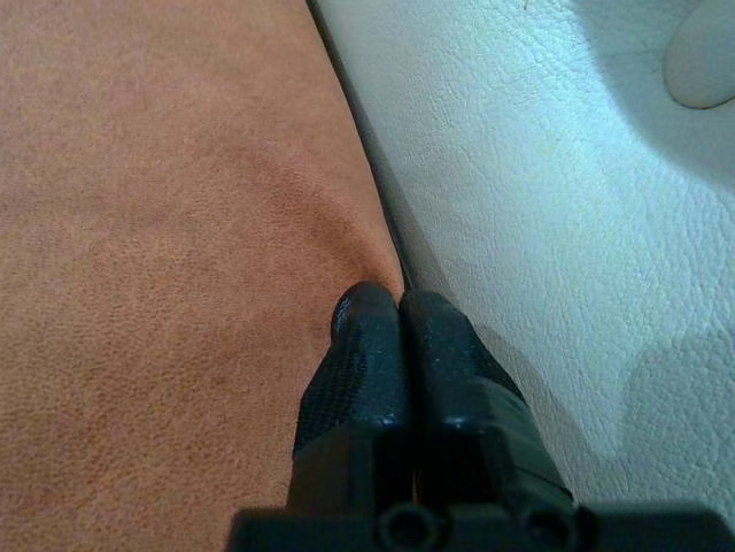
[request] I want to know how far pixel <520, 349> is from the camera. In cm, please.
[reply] 12.3
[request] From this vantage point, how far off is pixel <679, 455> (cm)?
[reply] 9.2
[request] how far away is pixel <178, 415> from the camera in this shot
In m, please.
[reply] 0.092
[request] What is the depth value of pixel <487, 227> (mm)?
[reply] 134
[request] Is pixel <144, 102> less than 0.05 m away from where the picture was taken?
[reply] no
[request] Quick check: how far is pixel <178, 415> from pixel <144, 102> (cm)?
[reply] 9.0
